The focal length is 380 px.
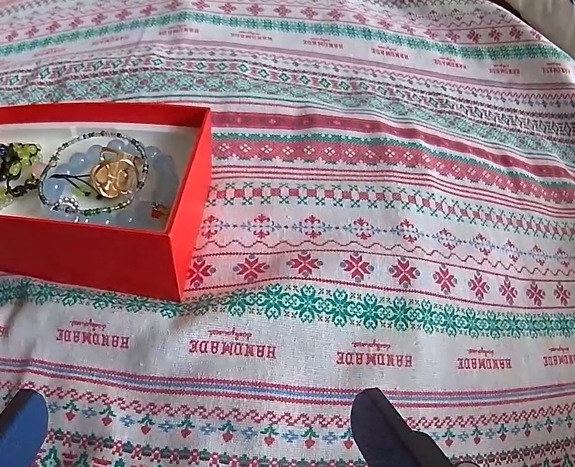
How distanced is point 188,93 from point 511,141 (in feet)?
0.961

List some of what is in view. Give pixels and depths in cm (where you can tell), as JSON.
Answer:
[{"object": "pale blue bead bracelet", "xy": [83, 182]}, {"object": "black charm", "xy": [7, 164], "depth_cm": 17.8}, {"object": "red box", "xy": [65, 248], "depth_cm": 15.8}]

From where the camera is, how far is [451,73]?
35.9 cm

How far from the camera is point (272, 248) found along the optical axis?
0.711 feet

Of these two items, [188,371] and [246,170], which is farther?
[246,170]

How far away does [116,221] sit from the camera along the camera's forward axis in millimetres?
170

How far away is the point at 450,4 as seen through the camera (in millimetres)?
377

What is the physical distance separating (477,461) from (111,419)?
18.8cm

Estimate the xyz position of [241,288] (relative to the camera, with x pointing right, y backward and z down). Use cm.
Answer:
(-2.4, -19.4, 2.8)

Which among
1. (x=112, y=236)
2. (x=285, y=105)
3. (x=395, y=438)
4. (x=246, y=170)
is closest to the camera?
(x=395, y=438)

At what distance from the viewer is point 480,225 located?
24.7cm

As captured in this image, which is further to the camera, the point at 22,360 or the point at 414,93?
the point at 414,93

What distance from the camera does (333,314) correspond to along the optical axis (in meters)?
0.191

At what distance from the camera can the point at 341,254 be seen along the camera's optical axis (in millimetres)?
211

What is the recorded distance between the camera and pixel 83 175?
0.184 metres

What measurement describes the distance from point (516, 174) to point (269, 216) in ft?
0.735

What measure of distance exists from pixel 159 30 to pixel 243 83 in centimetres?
13.6

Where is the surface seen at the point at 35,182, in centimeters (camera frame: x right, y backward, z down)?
(-13.7, -17.9, -3.3)
